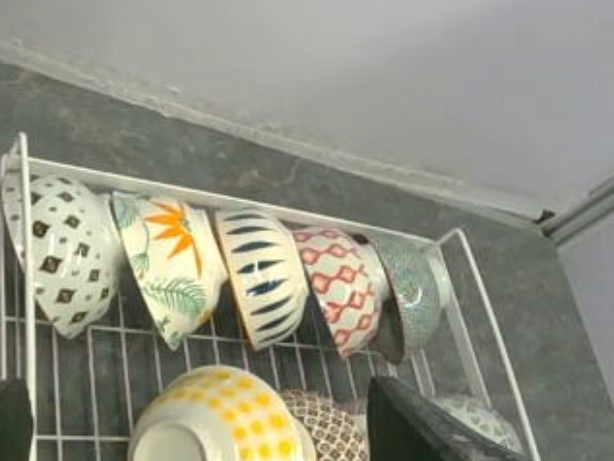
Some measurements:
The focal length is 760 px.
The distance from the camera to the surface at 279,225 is 56.3 centimetres.
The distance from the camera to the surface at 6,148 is 61.8 centimetres.
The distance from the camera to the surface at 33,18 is 64.8 centimetres.
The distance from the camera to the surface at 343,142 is 86.5 centimetres.
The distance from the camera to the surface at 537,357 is 90.4 centimetres.
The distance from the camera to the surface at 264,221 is 55.6 centimetres.
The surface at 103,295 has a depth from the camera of 47.1 centimetres.
